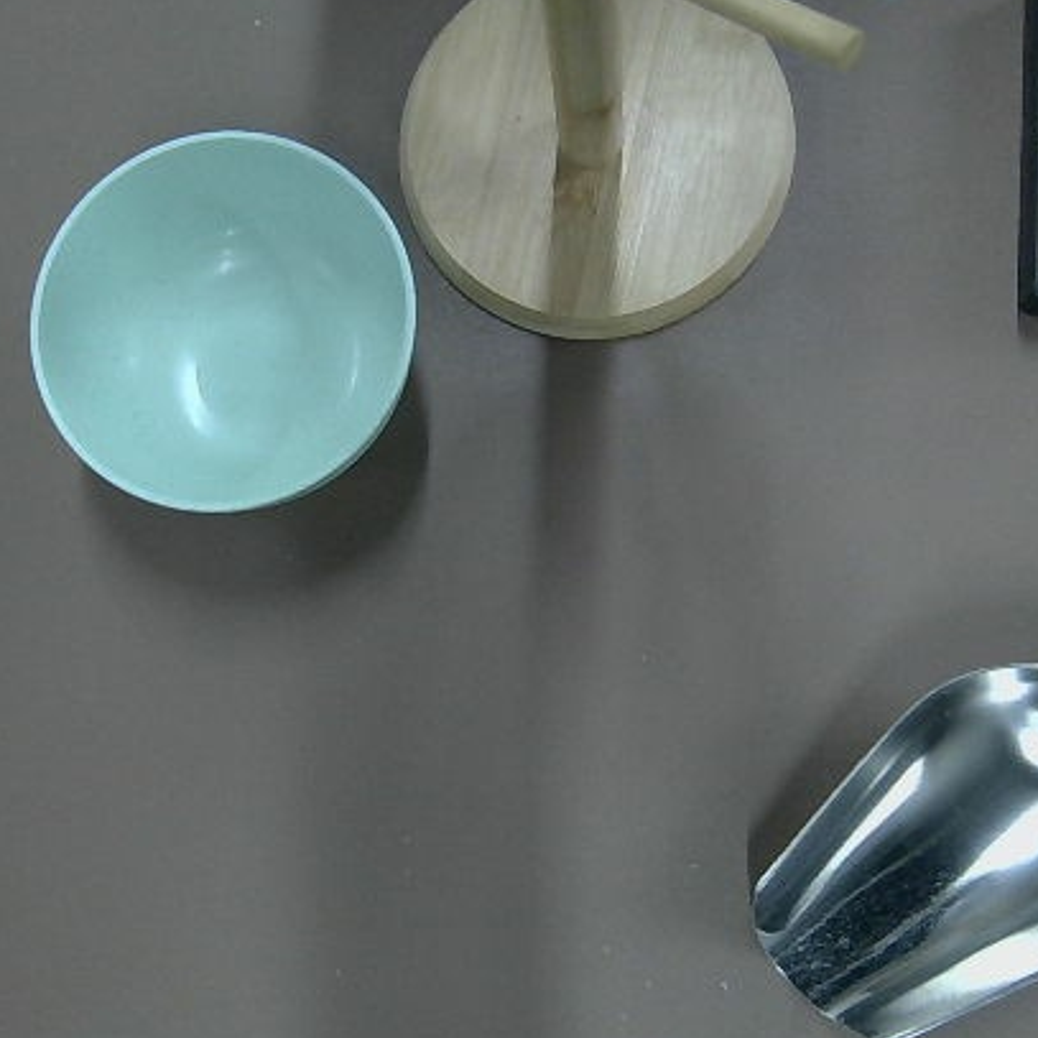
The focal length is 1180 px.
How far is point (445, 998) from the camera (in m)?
0.43
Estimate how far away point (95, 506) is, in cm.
45.9
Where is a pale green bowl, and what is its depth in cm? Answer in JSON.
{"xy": [223, 297], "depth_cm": 45.2}
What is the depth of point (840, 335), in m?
0.44
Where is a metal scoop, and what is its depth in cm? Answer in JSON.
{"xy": [1011, 830], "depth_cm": 40.0}
